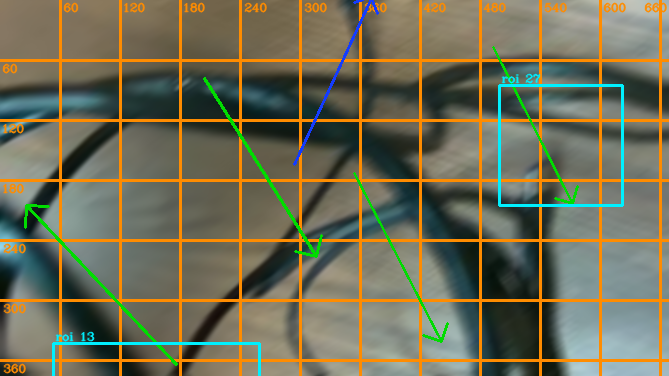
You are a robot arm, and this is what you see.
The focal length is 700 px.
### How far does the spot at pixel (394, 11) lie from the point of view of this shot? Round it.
0.33 meters

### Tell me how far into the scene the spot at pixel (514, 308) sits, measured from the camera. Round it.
0.32 meters

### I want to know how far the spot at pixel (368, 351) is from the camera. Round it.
0.37 meters

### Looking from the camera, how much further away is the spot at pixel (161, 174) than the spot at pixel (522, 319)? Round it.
0.10 meters

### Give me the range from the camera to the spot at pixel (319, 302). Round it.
0.38 meters

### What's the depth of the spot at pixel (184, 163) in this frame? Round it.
0.41 meters

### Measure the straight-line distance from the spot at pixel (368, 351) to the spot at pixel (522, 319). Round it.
0.09 meters

